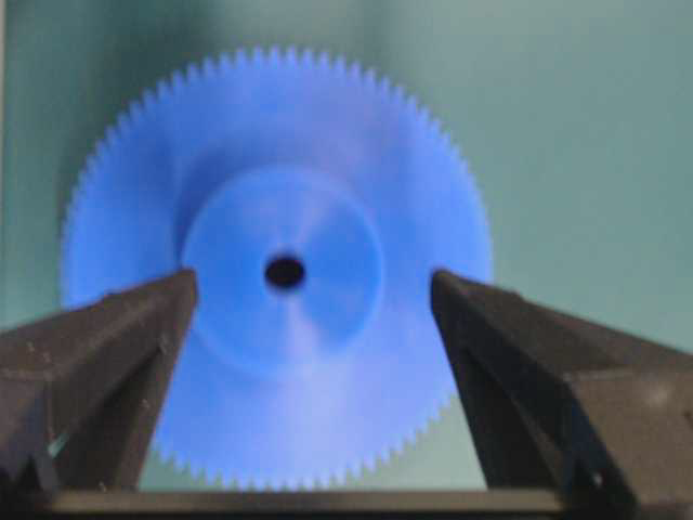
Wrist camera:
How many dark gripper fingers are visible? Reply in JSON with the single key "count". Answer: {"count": 2}
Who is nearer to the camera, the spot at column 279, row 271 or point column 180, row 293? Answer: In the depth comparison of the spot at column 279, row 271 and point column 180, row 293, the closer one is point column 180, row 293.
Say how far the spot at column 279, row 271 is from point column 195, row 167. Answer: From the spot at column 279, row 271 to point column 195, row 167 it is 0.037 metres.
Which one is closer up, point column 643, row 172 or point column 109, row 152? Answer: The nearer to the camera, of point column 643, row 172 and point column 109, row 152, is point column 109, row 152.
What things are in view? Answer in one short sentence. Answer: A blue gear with a raised round hub and two dark gripper fingers are in view, over a greenish-grey surface.
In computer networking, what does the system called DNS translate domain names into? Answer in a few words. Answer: IP addresses.
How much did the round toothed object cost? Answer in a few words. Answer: Can't tell from the photo.
